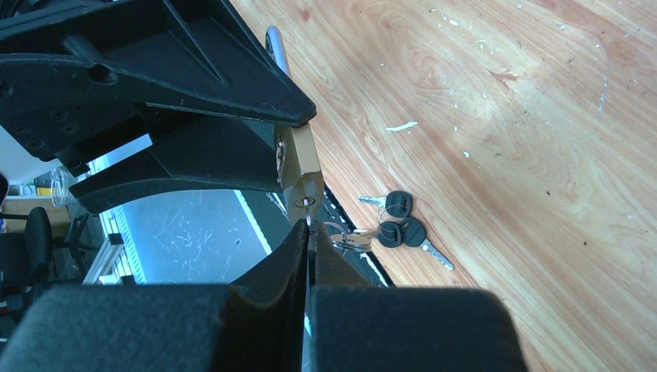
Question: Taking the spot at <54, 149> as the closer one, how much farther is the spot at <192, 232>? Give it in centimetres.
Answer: Around 41.0 cm.

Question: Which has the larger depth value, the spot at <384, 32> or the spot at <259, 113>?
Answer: The spot at <384, 32>.

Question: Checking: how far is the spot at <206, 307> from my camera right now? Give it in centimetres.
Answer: Around 3.2 cm.

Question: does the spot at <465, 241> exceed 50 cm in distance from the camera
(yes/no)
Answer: No.

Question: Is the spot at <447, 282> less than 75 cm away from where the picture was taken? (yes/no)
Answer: Yes.

